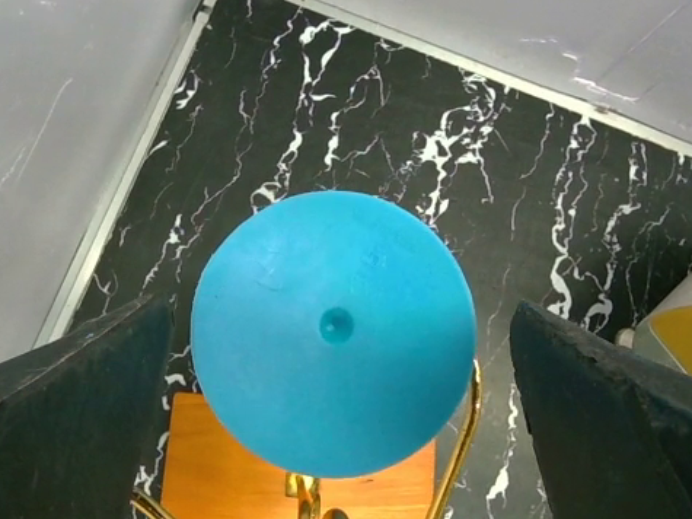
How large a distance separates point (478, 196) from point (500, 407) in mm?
189

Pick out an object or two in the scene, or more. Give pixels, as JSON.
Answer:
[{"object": "gold wire", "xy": [456, 459]}]

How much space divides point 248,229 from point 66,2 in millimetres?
289

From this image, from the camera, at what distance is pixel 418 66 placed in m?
0.542

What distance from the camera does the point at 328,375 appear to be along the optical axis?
14.7cm

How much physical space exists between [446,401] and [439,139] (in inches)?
16.43

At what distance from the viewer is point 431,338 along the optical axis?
0.500 feet

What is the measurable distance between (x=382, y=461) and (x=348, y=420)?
13 millimetres

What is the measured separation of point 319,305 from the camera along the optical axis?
15.2 cm

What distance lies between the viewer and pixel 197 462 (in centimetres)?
44.2

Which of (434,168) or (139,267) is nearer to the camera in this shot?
(139,267)

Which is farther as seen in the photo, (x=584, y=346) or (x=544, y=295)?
(x=544, y=295)

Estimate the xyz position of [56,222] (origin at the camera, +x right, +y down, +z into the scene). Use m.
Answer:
(-0.228, -0.029, 0.446)

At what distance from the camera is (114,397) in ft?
0.378

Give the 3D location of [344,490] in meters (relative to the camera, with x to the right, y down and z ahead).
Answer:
(-0.001, 0.180, 0.452)

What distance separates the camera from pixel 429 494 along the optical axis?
45.8 centimetres

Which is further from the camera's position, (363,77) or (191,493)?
(363,77)

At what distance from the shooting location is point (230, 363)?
14.4cm
